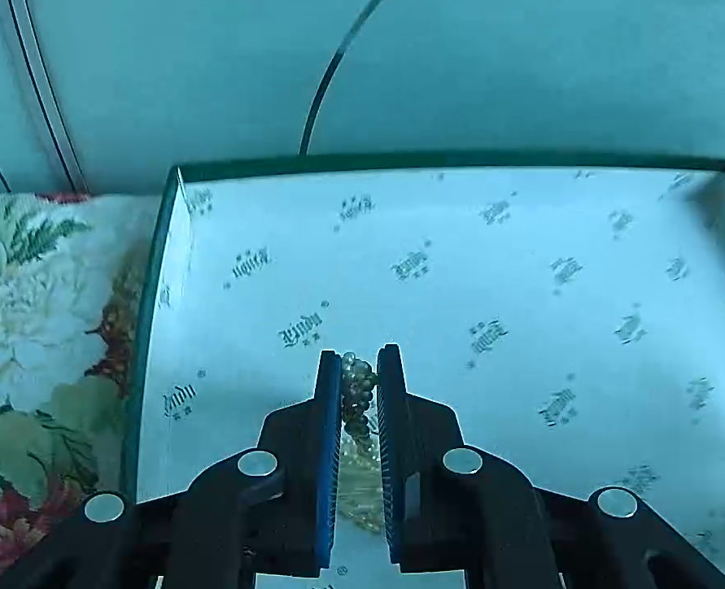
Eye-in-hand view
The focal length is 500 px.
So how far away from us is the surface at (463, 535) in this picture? Depth: 66 millimeters.
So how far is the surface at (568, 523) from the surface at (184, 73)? Estimated: 254 millimeters.
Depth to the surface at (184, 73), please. Looks like 230 millimeters.
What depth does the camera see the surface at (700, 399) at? I'd say 189 millimeters.
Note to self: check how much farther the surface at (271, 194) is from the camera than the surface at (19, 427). That's about 62 millimeters.
